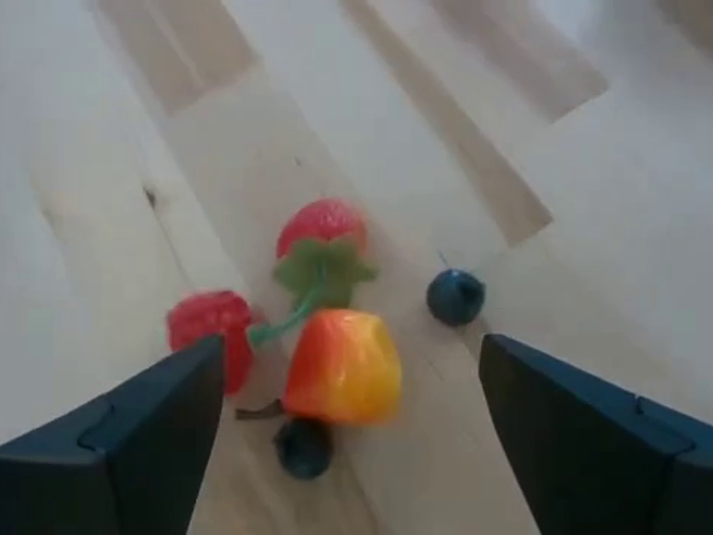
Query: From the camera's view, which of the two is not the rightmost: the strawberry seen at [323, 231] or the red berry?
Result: The red berry.
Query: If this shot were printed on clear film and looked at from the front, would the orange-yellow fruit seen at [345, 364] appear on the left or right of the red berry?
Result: Right.
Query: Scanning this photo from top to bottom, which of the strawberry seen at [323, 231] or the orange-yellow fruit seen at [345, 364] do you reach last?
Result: The orange-yellow fruit.
